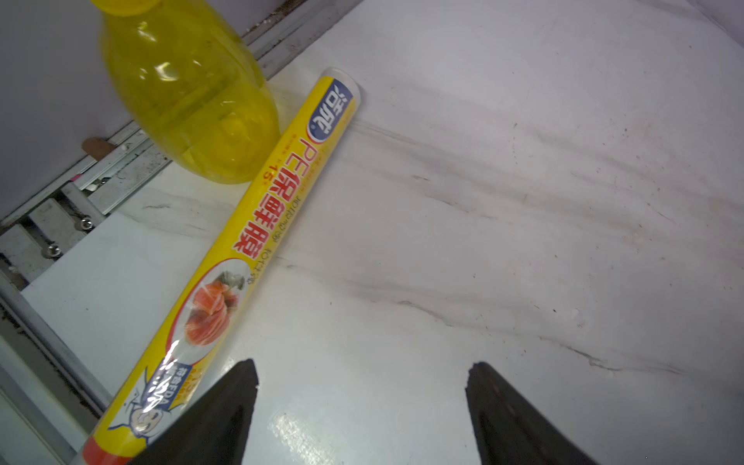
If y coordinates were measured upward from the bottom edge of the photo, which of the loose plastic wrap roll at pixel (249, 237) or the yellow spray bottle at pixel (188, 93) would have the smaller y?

the loose plastic wrap roll

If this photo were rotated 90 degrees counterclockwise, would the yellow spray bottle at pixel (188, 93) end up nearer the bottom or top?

bottom

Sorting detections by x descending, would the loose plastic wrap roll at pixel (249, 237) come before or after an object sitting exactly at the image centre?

after

